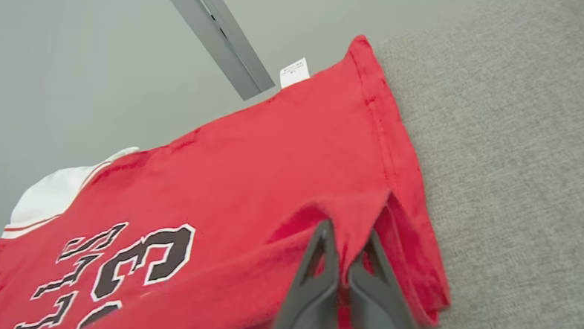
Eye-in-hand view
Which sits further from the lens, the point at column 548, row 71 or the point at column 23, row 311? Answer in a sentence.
Looking at the point at column 23, row 311 and the point at column 548, row 71, the one further back is the point at column 23, row 311.
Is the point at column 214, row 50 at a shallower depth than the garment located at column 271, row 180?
nope
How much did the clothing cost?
The photo can't tell me that.
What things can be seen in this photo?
A piece of clothing with lettering, a dark gripper holding it, a grey textured surface, and a plain grey backdrop with a metallic strip.
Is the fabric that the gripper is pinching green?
No, it's red.
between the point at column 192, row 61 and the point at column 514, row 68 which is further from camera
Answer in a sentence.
Of the point at column 192, row 61 and the point at column 514, row 68, the one farther from the camera is the point at column 192, row 61.
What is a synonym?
A synonym is a word that means the same, or nearly the same, as another word.
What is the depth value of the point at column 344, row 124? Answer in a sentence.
The image puts the point at column 344, row 124 at a depth of 23 centimeters.
